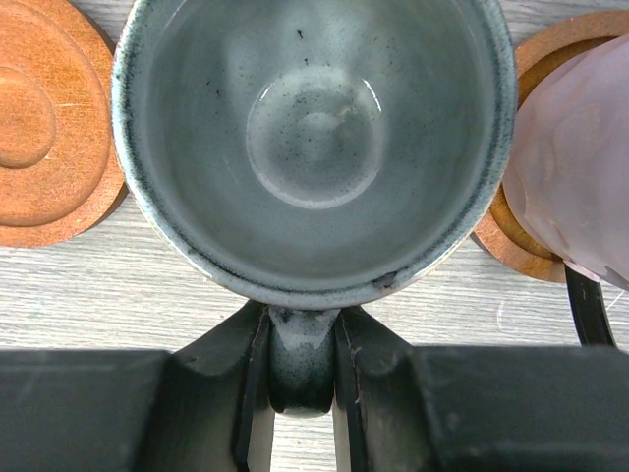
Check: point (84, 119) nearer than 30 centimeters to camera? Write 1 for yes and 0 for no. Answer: 1
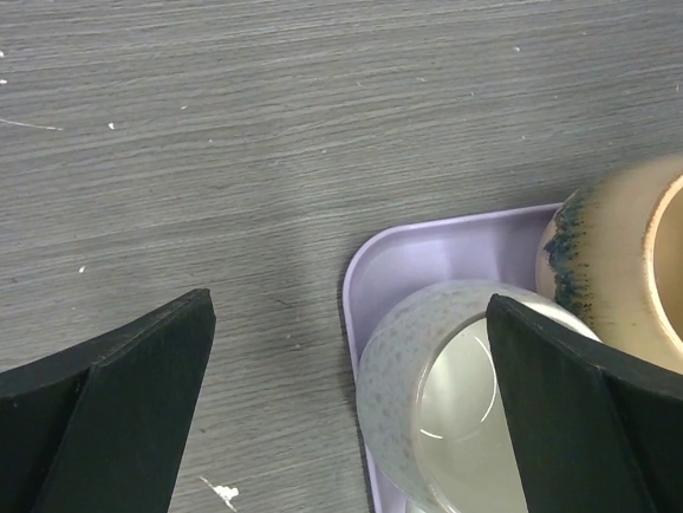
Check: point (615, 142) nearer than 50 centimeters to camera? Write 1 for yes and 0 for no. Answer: 1
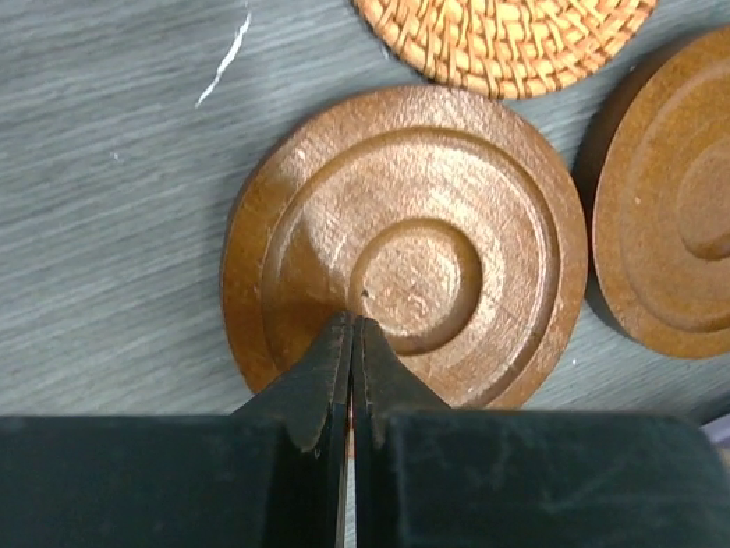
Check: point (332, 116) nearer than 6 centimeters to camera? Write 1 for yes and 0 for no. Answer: 0
